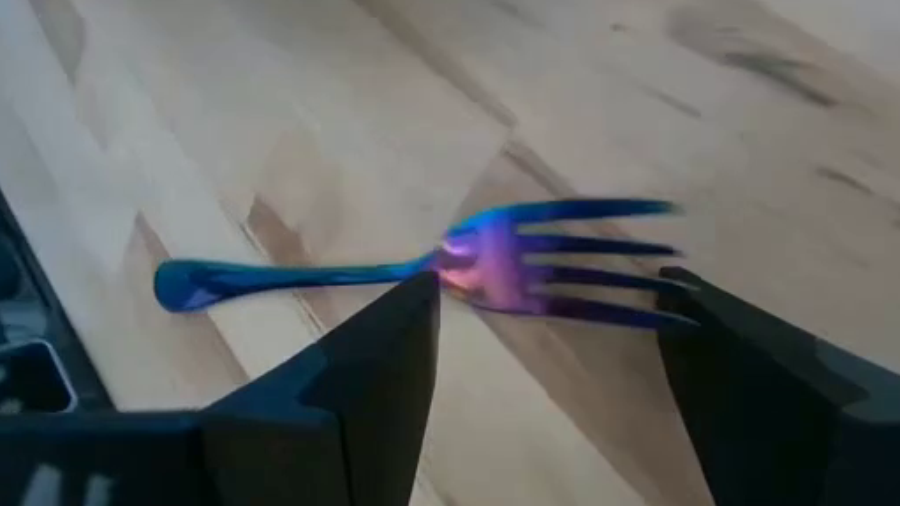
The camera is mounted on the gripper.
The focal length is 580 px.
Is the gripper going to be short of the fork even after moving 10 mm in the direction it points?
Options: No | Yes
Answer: Yes
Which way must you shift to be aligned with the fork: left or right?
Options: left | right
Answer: left
